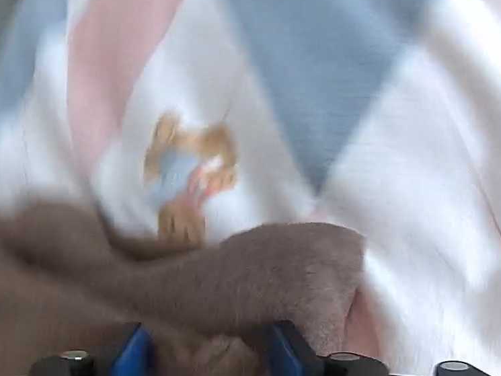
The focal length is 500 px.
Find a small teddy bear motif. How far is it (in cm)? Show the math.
Position in the image: (191, 167)
Endpoints: (174, 245), (198, 130)
Size in the image = √((198 - 174)² + (245 - 130)²) = 117 px
True size ≈ 6.1 cm
Depth = focal length × true size / size in the image = 500 × 6.1 / 117 = 26.1 cm
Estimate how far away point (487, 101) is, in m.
0.180
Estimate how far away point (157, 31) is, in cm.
28.8
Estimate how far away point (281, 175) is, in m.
0.222
